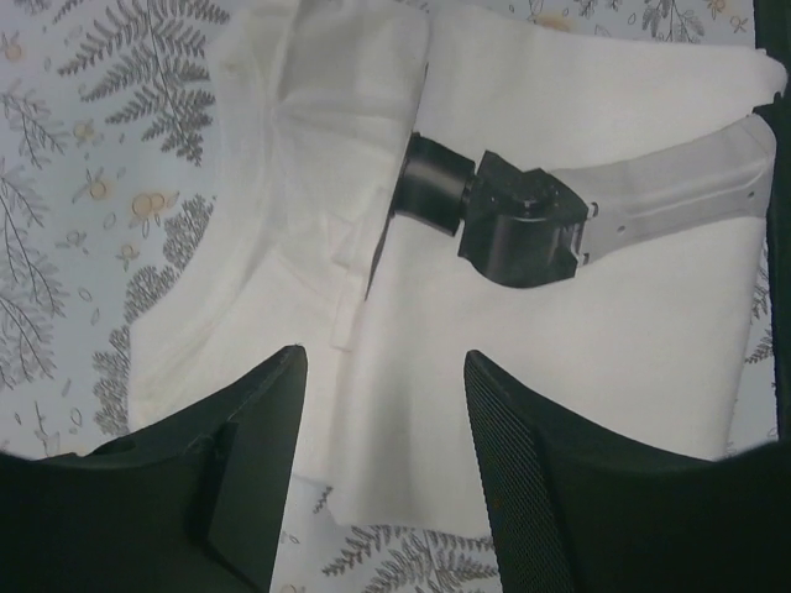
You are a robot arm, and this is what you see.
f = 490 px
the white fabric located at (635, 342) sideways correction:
right 110mm
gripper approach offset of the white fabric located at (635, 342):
39mm
